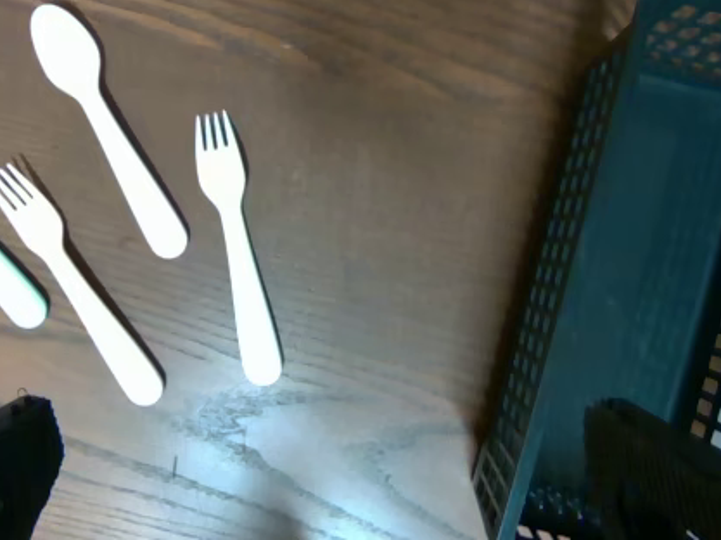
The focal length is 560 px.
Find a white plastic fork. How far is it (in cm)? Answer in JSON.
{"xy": [33, 213], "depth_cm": 32.8}
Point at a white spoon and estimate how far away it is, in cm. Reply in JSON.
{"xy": [68, 49], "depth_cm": 32.2}
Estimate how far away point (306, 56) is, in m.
0.328
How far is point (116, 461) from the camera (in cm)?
33.3
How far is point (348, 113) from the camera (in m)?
0.328
